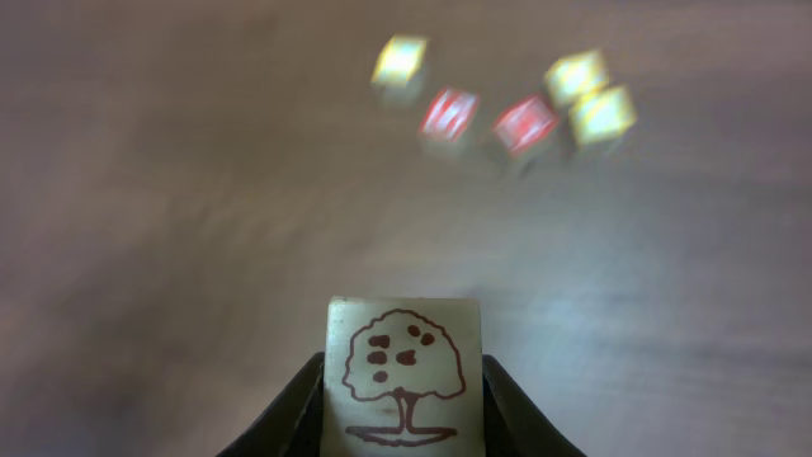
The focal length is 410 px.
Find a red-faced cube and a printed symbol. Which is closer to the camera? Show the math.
Red-faced cube: pixel (525, 125), depth ≈ 28.5 cm
Printed symbol: pixel (401, 331), depth ≈ 8.4 cm
Compare the depths: 8.4 < 28.5
Closer: printed symbol
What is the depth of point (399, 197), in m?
0.310
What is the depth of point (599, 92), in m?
0.302
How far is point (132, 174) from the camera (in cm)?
36.5
